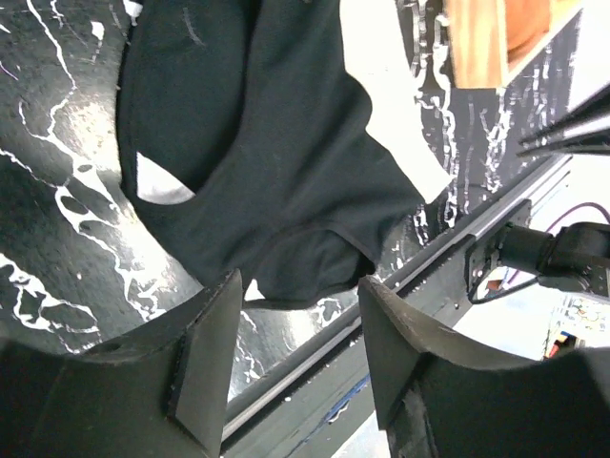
### dist point [505, 151] to the underwear at [257, 143] in inches? Reply in plain English.
Around 16.0 in.

### need distance point [72, 229] to point [294, 327]
Give it in inches. Reply in plain English.
roughly 7.4 in

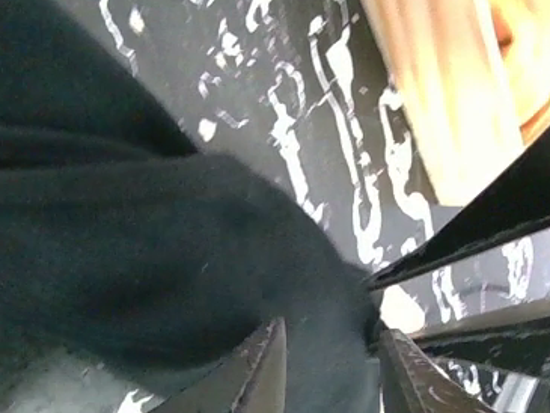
### dist point [58, 3] to the black fabric at [85, 231] in inches? Reply in plain English.
Around 2.3 in.

### need distance point [395, 177] to point [103, 365]
Give it in inches. Reply in plain English.
roughly 6.6 in

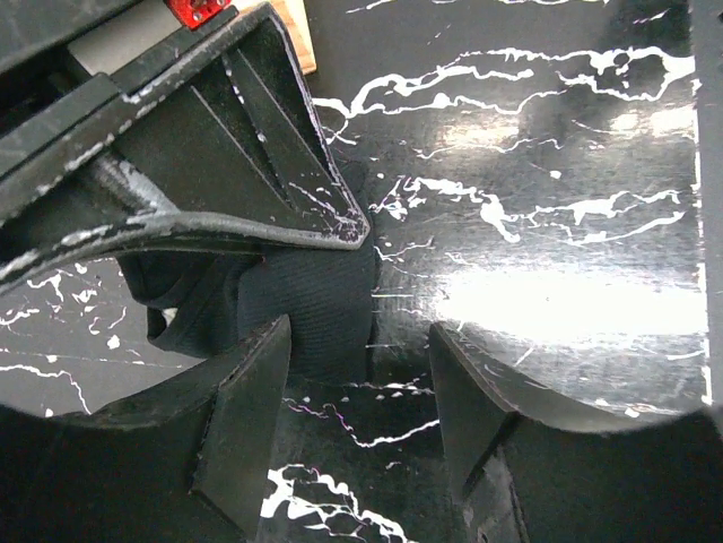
### dist the underwear at [305, 306] to point [533, 525] in inches? Reply in plain English.
Around 4.1 in.

### need distance point [465, 261] to point [376, 112]
Give it in inches. Reply in plain English.
roughly 3.2 in

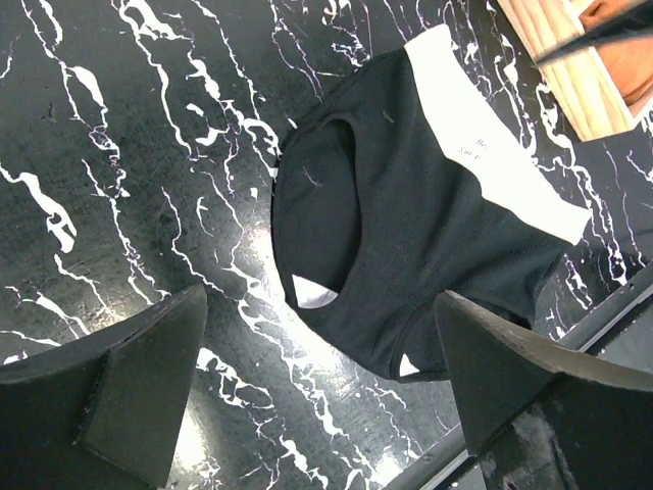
### dist point [220, 138] to the underwear at [408, 236] in inches? Reply in plain English.
Around 6.5 in.

### need distance point [414, 399] to point [283, 148]
Give it in inches. Reply in plain English.
roughly 9.0 in

